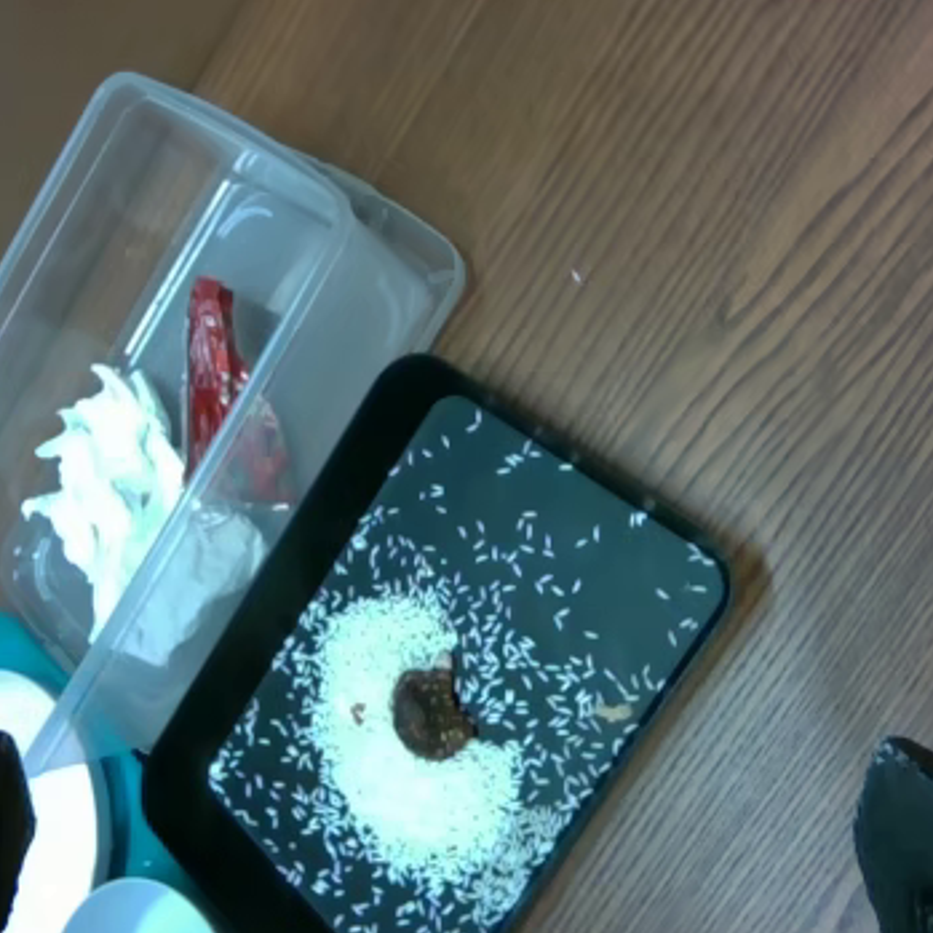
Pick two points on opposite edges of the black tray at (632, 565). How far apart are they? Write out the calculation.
Real size: about 19.3 cm
Opposite edges: (250, 594), (588, 815)
Size in the image = sqrt((588 - 250)^2 + (815 - 594)^2) = 404 px
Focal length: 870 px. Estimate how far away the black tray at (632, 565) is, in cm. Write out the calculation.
Distance = focal length * real size / size in the image = 870 * 19.3 / 404 = 41.6 cm
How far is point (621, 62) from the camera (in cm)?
42.4
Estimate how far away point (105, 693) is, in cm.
40.9
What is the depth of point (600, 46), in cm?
43.0
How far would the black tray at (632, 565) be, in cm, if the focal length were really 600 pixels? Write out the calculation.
Distance = focal length * real size / size in the image = 600 * 19.3 / 404 = 28.7 cm
